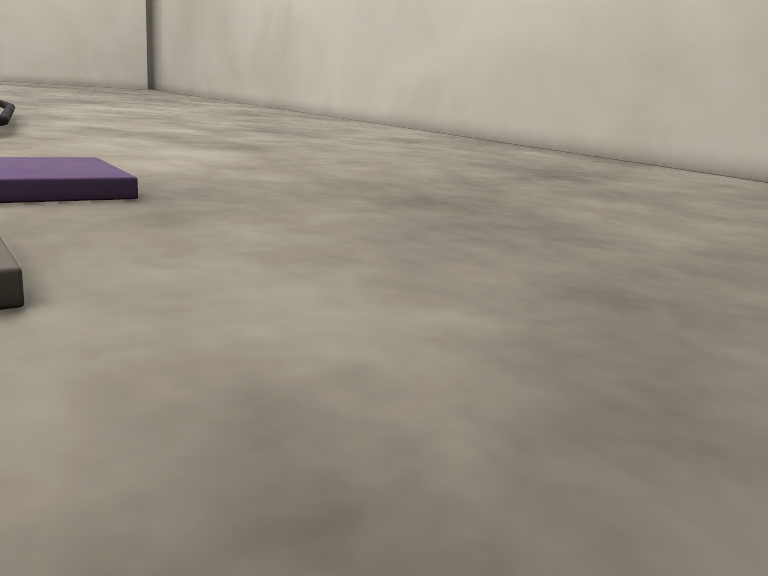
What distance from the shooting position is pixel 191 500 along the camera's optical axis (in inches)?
6.70

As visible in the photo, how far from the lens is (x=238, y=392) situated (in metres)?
0.23

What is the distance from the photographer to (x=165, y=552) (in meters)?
0.15

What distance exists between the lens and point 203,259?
391mm

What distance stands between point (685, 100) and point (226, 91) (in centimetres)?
200.3

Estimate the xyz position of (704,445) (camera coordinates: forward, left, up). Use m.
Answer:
(0.218, -0.102, -0.050)

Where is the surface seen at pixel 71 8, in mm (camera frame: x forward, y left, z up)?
(3127, 1420, 1270)

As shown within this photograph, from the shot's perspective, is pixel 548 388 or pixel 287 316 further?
pixel 287 316

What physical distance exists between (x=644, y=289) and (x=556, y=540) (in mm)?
264

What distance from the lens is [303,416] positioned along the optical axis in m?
0.22

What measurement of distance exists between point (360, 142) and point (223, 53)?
1.73m

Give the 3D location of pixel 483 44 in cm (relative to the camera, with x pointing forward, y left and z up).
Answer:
(156.6, -22.6, 55.4)

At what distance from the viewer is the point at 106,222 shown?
0.47 meters

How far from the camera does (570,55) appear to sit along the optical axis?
137.3cm

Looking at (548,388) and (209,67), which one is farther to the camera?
(209,67)

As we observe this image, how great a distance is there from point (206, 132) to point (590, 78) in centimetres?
73.9

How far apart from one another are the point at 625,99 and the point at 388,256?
1017mm

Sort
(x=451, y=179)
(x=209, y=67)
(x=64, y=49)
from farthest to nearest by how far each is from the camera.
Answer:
(x=64, y=49) → (x=209, y=67) → (x=451, y=179)

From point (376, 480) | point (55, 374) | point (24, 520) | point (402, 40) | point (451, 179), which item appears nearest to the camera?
point (24, 520)

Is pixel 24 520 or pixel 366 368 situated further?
pixel 366 368

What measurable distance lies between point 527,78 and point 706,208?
2.647 ft

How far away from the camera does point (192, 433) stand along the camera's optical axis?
7.94 inches

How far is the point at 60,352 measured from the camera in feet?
0.82
